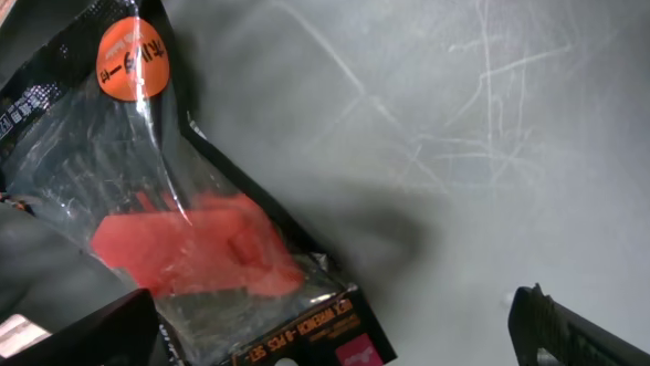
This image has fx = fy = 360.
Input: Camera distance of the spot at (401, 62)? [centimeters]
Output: The depth of the spot at (401, 62) is 11.0 cm.
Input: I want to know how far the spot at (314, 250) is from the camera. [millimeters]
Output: The spot at (314, 250) appears at a camera distance of 130 mm.
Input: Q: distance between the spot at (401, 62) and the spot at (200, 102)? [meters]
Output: The 3D distance between the spot at (401, 62) and the spot at (200, 102) comes to 0.064 m.
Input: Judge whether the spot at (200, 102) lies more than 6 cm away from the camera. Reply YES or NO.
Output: YES
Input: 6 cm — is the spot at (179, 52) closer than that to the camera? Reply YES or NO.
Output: NO
